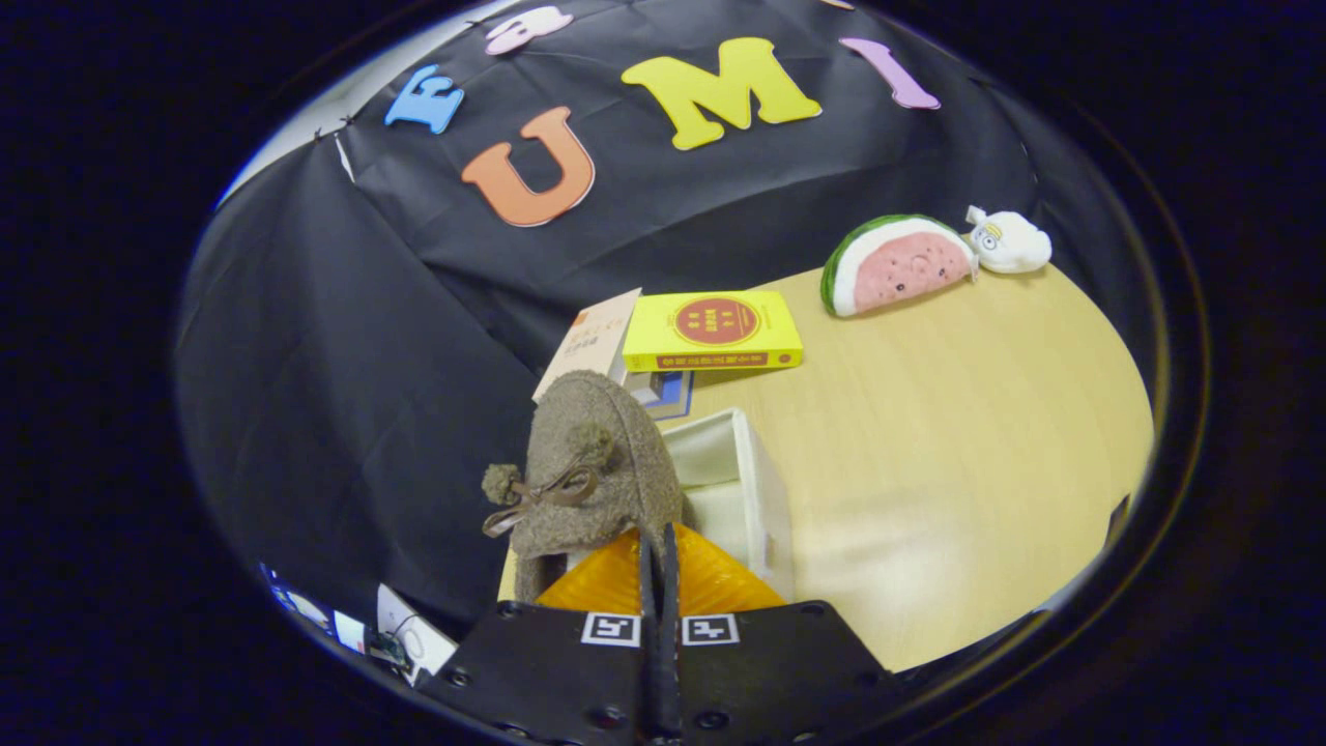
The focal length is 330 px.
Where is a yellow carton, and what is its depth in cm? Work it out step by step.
Location: (697, 330)
Opposite edges: (627, 333), (795, 328)
Size in the image = √((795 - 627)² + (333 - 328)²) = 168 px
Physical size ≈ 25.9 cm
Depth = focal length · physical size / size in the image = 330 · 25.9 / 168 = 50.9 cm
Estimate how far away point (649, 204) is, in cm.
65.2
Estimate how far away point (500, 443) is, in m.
0.883
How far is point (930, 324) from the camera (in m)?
0.406
